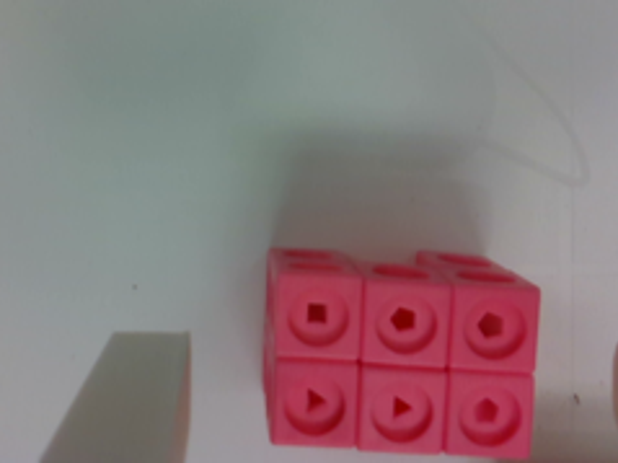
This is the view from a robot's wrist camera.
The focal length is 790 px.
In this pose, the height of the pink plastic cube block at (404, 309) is 1.5 in.
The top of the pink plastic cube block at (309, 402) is 1.5 in above the work surface.
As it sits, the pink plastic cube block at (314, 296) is 1.5 in tall.
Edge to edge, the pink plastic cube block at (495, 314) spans 0.7 in.
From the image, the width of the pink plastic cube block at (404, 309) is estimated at 0.7 in.
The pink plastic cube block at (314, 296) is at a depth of 7.2 in.
